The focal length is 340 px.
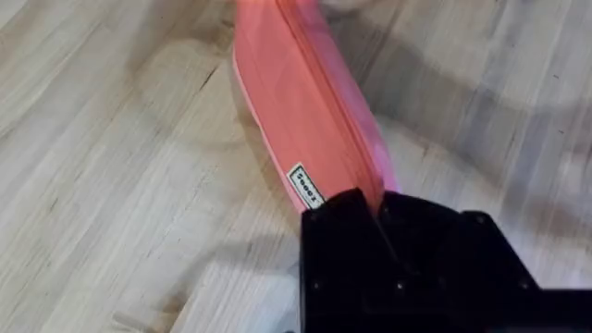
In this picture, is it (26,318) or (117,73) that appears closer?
(26,318)

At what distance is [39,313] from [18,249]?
0.06 metres

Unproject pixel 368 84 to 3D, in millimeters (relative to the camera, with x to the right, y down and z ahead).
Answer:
(70, -79, 314)

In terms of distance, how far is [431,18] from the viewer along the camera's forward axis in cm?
33.4

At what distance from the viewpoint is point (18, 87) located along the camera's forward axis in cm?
32.9

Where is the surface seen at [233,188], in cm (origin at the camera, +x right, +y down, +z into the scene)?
(-5.1, 1.6, 28.8)

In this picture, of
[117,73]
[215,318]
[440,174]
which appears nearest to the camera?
[215,318]

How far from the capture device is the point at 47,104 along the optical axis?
32.1 centimetres

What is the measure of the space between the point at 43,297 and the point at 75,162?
11.3 cm

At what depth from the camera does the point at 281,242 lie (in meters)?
0.27

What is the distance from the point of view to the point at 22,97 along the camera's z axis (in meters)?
0.33

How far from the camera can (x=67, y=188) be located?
0.29m

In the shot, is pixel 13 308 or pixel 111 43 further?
pixel 111 43

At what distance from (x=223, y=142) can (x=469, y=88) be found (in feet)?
0.76

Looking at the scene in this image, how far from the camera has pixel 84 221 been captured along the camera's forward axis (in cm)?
28.5

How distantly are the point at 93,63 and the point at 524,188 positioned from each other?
16.17 inches

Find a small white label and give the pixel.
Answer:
(303, 185)

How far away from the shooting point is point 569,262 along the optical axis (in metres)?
0.26
